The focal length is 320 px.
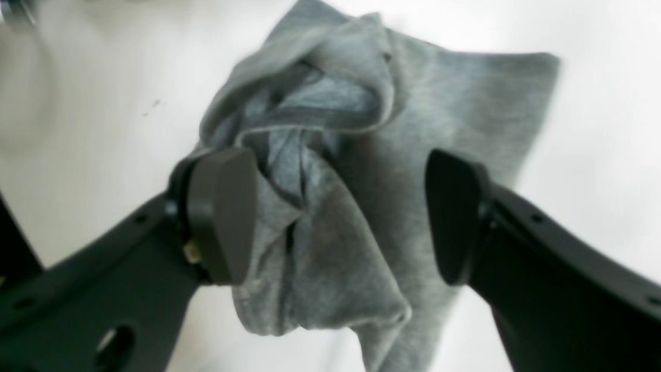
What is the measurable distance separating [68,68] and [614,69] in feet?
1.668

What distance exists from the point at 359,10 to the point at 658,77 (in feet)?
0.743

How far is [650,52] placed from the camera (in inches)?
8.65

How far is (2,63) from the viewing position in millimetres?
387

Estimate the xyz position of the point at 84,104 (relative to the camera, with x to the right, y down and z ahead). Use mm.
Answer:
(-259, -85, 344)

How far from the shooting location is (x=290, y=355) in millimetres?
242

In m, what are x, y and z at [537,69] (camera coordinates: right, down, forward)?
(0.151, -0.085, 0.232)

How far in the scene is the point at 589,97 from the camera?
223mm

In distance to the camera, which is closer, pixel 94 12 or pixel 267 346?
pixel 267 346

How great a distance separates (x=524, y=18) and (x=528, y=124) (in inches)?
3.58

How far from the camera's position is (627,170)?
208mm

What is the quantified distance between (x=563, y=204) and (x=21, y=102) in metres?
0.539

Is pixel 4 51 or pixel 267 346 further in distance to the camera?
pixel 4 51

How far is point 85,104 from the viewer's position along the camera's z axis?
1.128ft

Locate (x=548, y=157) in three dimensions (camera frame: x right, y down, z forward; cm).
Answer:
(15.2, -2.0, 22.1)

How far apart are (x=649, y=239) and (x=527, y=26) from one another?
0.561 feet

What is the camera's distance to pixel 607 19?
0.232m

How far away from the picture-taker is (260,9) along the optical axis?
30.9 cm

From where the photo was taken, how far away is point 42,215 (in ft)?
1.082

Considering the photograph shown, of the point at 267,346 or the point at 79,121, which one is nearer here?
the point at 267,346

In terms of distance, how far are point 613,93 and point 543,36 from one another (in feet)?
0.210
